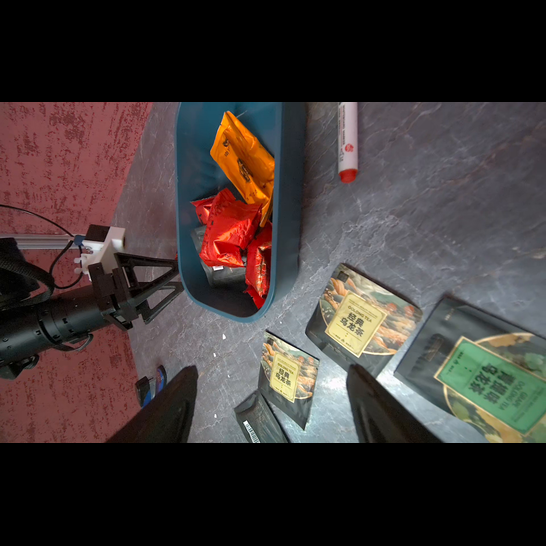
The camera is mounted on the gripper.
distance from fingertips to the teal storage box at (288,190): 137 millimetres
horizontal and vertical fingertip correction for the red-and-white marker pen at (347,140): 66 millimetres right, 106 millimetres up
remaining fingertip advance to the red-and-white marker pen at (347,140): 133 millimetres
